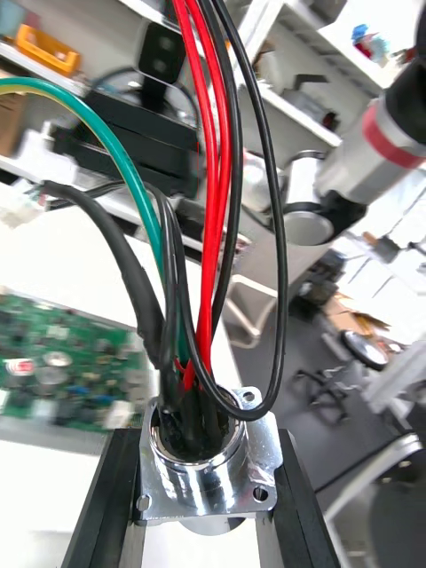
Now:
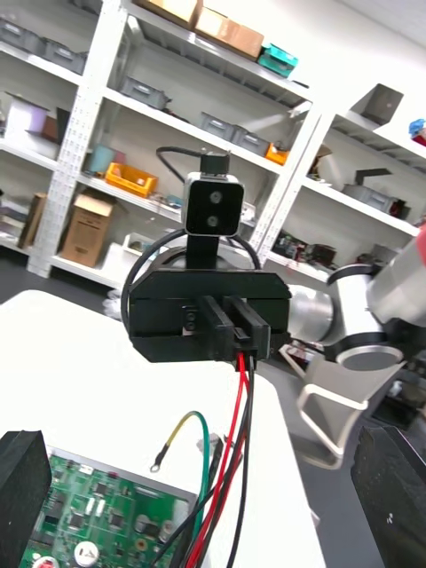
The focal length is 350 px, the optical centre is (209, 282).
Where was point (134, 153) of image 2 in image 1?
[50, 15]
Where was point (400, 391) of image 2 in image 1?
[309, 291]
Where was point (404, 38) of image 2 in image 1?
out of view
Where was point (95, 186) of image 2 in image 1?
[3, 53]
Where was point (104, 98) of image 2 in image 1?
out of view
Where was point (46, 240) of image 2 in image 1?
out of view
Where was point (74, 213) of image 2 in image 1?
out of view
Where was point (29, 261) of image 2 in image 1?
out of view
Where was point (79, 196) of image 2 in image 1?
out of view
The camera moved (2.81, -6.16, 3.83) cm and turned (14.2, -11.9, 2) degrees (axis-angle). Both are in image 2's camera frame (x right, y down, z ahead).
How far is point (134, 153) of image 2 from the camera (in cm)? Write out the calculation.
In image 1: (50, 15)
Lens distortion: too large to triangulate
Estimated depth ≈ 255.6 cm
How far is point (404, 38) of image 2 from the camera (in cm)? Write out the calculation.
In image 1: out of view, so can't triangulate
Estimated depth ≈ 231.5 cm
